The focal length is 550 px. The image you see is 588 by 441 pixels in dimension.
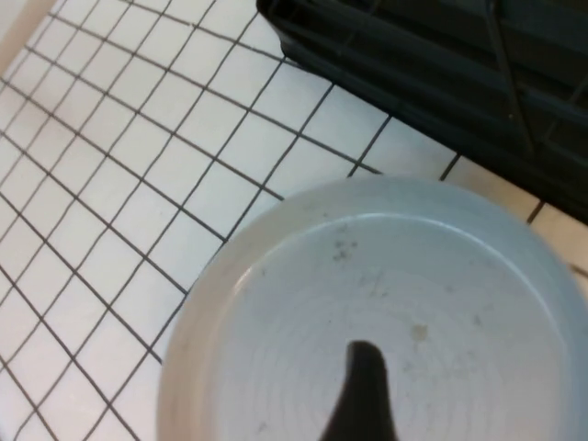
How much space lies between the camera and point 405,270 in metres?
0.29

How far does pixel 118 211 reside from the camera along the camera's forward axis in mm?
420

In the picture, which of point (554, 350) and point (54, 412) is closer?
point (554, 350)

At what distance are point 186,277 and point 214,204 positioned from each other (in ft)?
0.17

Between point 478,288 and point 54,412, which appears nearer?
point 478,288

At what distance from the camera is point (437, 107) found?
308mm

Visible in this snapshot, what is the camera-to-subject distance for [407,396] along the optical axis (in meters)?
0.09

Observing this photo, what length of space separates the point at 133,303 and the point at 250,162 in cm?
12.6

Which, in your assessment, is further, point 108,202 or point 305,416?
point 108,202

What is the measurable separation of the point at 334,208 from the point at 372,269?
0.04 metres

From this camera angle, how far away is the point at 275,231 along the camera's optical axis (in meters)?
0.33

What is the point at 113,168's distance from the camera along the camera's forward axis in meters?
0.44

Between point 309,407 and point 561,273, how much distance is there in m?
0.14

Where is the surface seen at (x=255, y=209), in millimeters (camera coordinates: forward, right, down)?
(358, -20, -12)

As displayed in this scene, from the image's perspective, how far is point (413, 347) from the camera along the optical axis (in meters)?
0.28

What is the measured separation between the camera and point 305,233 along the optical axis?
1.076 ft

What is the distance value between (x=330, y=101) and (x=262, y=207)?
0.272 feet

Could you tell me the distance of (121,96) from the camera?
1.530 feet

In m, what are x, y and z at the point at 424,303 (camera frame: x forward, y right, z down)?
(0.284, 0.070, 0.039)

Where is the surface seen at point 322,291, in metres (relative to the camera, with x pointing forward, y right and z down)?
(0.312, 0.020, 0.037)

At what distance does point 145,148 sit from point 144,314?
0.13 m
